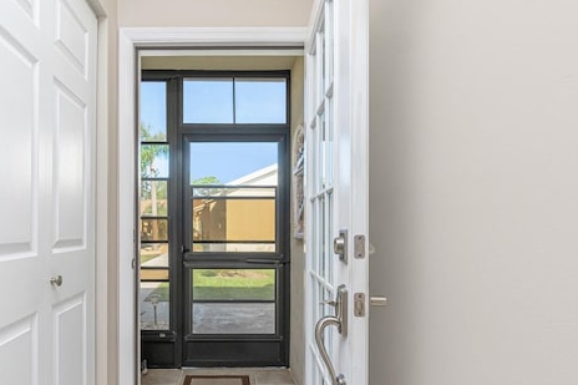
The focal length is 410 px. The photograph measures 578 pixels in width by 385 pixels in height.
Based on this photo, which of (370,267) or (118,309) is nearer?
(370,267)

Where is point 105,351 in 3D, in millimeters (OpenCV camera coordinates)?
(-854, 740, 1773)

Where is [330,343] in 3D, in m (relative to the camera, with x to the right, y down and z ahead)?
(0.13, 0.49, 1.31)

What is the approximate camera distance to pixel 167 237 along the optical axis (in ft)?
10.6

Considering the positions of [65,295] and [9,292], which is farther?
[65,295]

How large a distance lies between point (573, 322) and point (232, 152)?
9.70 feet

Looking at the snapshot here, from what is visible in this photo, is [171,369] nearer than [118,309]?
No

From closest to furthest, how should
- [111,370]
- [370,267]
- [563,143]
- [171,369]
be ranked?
1. [563,143]
2. [370,267]
3. [111,370]
4. [171,369]

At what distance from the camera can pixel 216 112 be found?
3.33m

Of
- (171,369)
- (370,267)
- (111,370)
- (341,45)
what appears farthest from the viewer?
(171,369)

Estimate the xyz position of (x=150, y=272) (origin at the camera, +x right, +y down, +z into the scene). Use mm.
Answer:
(-1144, 655, 3210)

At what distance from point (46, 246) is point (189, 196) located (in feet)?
6.58

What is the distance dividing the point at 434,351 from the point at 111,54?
186 cm

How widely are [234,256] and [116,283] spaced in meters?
1.44

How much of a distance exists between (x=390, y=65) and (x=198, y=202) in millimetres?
2362

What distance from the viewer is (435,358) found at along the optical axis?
2.90 feet

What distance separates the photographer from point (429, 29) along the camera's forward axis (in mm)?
954

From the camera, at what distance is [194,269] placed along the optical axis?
10.7ft

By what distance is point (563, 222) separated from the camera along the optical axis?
22.1 inches

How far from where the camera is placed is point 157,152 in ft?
10.7

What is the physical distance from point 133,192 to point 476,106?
1.67 m

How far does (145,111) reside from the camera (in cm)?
326

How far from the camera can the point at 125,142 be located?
1.98 meters
